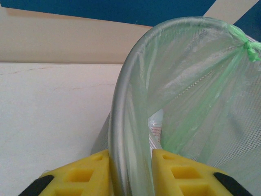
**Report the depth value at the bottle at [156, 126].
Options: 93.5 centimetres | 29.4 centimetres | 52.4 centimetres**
29.4 centimetres

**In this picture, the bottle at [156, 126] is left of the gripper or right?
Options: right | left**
right

